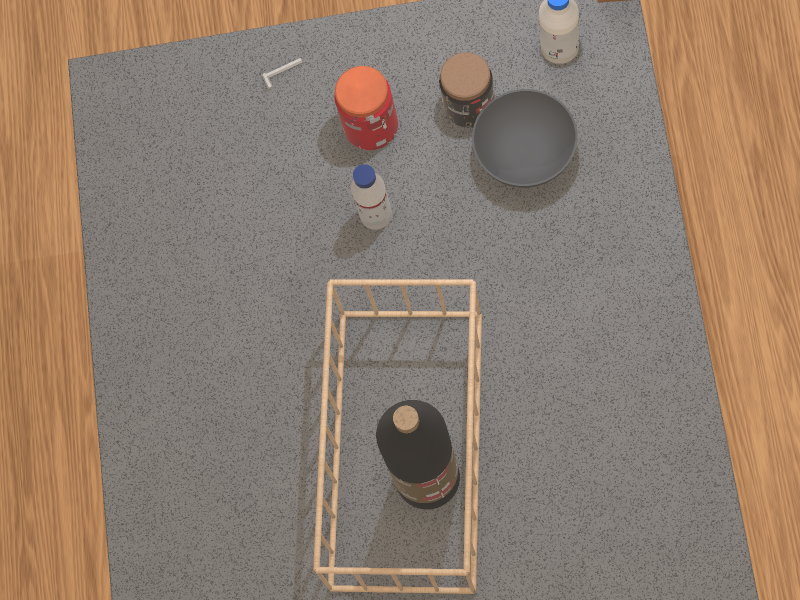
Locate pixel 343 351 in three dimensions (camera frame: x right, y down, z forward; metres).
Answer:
(-0.078, 0.071, 2.547)

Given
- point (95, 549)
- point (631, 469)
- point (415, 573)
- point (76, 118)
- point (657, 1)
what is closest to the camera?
point (415, 573)

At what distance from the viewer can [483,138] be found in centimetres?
260.7

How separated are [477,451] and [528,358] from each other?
14.9cm

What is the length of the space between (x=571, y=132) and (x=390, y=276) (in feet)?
1.062

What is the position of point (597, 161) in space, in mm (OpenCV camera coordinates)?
(279, -196, 2608)

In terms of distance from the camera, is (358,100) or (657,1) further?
(657,1)

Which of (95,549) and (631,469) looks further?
(95,549)

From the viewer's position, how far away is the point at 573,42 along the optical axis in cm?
261.5

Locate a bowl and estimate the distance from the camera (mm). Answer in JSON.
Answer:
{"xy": [524, 138], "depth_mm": 2626}

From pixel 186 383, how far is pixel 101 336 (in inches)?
5.66

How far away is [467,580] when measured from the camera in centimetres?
234.1

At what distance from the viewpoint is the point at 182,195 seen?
8.708 feet

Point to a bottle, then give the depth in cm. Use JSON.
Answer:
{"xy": [418, 453], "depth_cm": 223.5}

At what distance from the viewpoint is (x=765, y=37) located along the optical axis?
3.644m

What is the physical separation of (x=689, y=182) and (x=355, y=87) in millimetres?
1196

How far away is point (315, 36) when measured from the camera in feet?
8.907

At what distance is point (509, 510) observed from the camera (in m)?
2.461

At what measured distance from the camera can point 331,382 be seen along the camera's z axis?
254.2 centimetres
